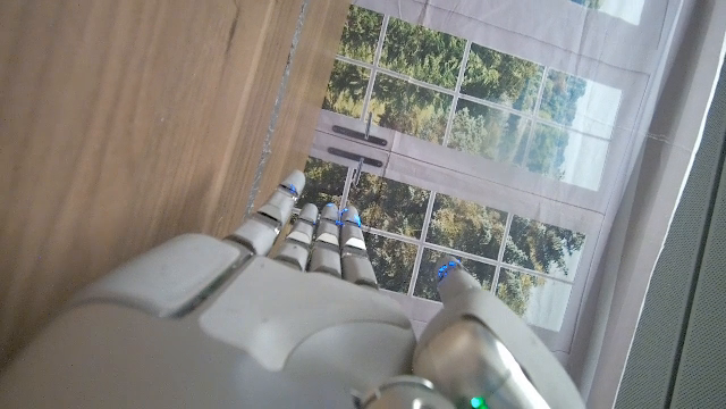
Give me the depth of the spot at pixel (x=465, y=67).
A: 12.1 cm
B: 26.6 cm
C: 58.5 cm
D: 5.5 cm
C

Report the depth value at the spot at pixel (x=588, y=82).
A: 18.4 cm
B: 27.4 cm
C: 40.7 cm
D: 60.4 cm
D

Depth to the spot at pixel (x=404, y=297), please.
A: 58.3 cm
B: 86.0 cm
A

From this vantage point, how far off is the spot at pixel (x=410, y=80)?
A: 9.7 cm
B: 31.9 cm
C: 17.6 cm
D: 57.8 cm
D

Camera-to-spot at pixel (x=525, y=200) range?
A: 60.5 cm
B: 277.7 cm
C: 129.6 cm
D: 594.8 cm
A

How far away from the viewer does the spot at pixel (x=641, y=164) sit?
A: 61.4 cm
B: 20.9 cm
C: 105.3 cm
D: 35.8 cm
A

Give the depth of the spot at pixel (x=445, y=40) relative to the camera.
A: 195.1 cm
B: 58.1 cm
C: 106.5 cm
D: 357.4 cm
B

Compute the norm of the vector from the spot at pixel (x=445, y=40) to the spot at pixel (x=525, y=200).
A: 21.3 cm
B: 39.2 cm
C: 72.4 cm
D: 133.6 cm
B

